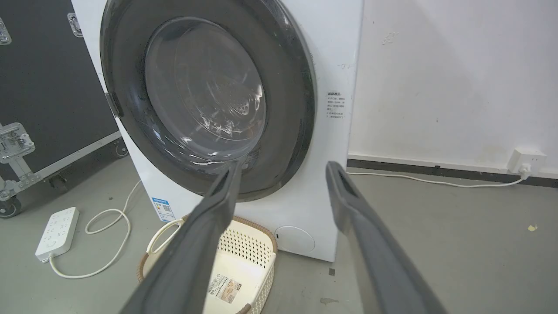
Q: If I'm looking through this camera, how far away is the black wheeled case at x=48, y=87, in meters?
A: 0.855 meters
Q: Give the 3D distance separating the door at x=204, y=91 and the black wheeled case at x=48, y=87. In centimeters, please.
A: 89.6 centimeters
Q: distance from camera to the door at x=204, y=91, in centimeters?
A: 49.0 centimeters
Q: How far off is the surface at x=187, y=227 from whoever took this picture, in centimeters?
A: 7.4 centimeters
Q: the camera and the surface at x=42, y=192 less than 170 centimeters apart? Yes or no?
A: yes
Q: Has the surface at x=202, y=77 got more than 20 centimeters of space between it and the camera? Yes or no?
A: yes
